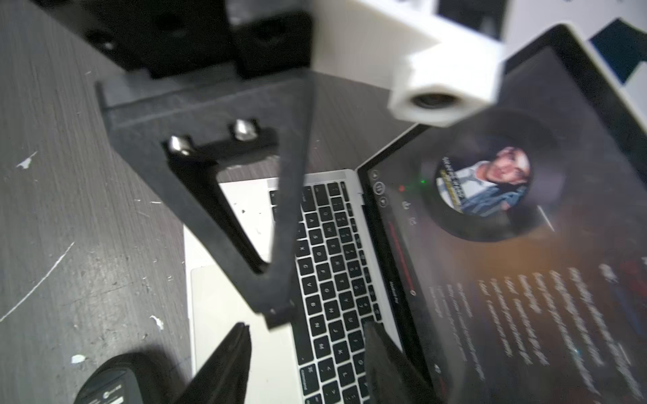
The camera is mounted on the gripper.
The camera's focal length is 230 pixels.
**Which side would I find the laptop on relative to my fingers, left or right?
[A] left [B] right**
B

**Report the distance the laptop lies ahead of the fingertips along the gripper's heading.
[A] 2.3 cm [B] 9.8 cm [C] 20.1 cm [D] 4.7 cm**
B

